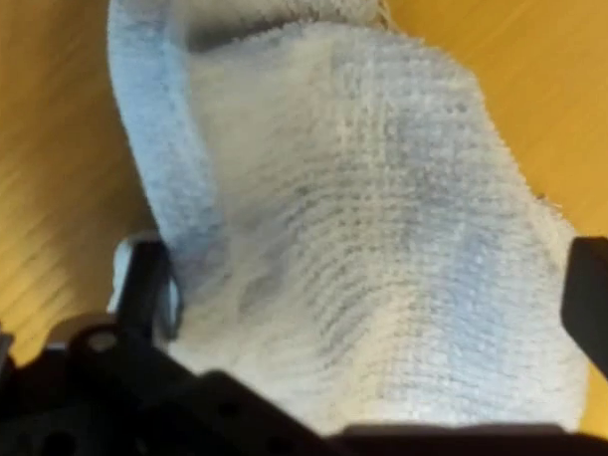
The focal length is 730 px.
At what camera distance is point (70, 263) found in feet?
0.635

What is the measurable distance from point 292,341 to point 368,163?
4.5 centimetres

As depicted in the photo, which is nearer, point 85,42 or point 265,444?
point 265,444

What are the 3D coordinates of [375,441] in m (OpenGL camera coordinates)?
(0.009, -0.027, -0.097)

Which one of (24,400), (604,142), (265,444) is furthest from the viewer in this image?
(604,142)

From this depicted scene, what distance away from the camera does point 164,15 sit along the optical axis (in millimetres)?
162

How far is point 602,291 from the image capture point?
0.152 meters

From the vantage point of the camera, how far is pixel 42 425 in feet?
0.361

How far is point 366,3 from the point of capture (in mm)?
198

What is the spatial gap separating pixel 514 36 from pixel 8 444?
0.208 m

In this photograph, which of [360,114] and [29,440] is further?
[360,114]

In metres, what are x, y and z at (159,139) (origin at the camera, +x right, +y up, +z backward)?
(-0.032, 0.020, -0.159)

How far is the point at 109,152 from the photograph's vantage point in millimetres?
185

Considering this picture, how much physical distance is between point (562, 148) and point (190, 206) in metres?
0.188

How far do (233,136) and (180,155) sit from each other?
0.043 feet

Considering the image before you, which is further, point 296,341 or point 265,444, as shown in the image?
point 296,341

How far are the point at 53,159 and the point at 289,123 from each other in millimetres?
60

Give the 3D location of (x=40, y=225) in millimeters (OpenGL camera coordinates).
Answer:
(-68, 1, -183)

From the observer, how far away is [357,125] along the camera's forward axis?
173 mm

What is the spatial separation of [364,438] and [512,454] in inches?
0.72

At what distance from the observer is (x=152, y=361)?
108mm

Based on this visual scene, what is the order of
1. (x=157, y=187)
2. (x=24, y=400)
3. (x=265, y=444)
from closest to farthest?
1. (x=265, y=444)
2. (x=24, y=400)
3. (x=157, y=187)

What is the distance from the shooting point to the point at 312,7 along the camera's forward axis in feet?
0.615
